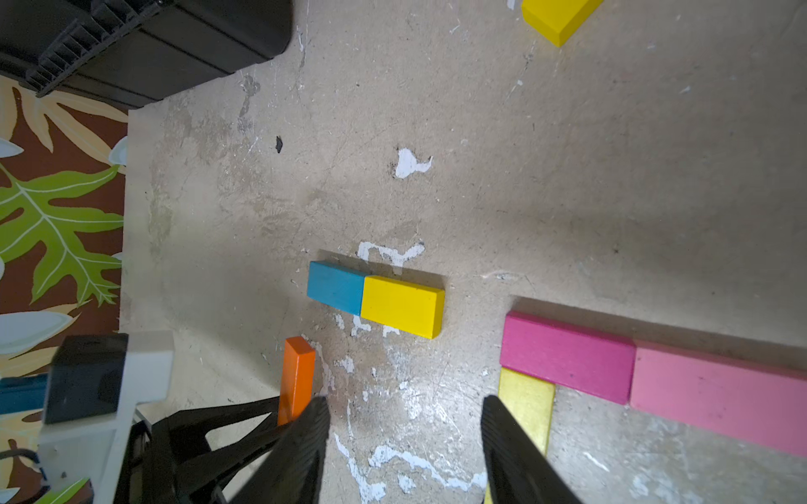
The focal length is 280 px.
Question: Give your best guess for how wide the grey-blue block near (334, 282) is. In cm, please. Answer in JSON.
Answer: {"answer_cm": 3.2}

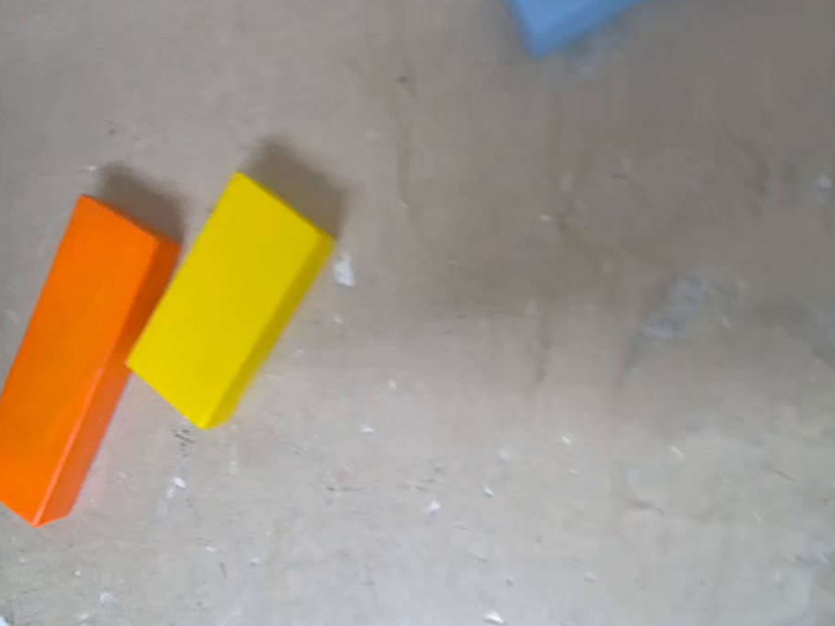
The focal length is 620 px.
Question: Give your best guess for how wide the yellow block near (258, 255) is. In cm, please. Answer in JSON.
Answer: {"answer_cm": 3.2}

